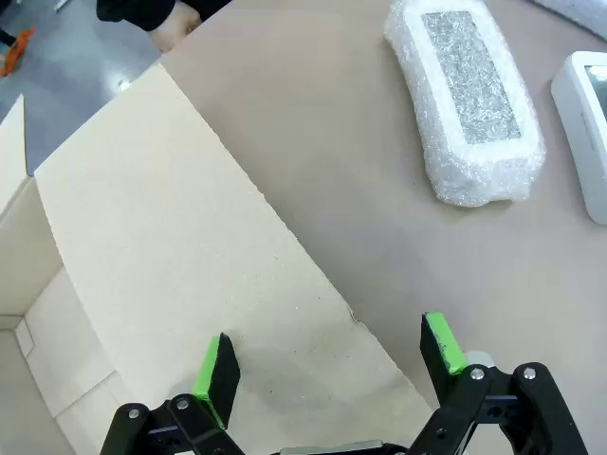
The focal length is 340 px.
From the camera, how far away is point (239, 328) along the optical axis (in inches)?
5.41

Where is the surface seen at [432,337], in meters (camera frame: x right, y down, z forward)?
(0.049, 0.040, 0.117)

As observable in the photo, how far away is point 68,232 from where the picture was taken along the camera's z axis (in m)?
0.17

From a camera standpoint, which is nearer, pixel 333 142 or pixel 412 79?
pixel 412 79

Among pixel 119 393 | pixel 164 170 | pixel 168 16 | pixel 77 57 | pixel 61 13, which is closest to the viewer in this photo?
pixel 164 170

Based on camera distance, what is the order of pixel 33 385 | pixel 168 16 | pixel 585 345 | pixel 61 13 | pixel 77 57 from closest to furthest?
1. pixel 585 345
2. pixel 33 385
3. pixel 168 16
4. pixel 77 57
5. pixel 61 13

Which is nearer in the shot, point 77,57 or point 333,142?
point 333,142

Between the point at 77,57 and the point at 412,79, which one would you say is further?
the point at 77,57

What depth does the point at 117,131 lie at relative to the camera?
0.16 meters

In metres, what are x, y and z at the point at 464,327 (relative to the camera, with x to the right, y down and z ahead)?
(0.117, 0.070, 0.223)

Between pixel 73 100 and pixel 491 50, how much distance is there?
2.08 meters

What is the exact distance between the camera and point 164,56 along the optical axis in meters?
0.30

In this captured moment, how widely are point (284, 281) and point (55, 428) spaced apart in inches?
14.74

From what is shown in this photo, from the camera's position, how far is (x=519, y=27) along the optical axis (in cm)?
23.7

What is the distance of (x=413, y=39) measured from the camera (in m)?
0.21

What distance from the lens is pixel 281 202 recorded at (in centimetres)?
26.0

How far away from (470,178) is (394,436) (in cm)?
14.9

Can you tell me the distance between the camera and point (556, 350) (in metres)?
0.20

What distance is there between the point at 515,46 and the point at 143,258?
0.34 m

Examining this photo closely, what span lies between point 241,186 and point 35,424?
0.38 metres

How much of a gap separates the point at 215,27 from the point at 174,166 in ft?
0.76

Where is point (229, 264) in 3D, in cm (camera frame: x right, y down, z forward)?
(-3.0, 1.4, 14.1)

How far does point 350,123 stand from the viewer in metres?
0.26
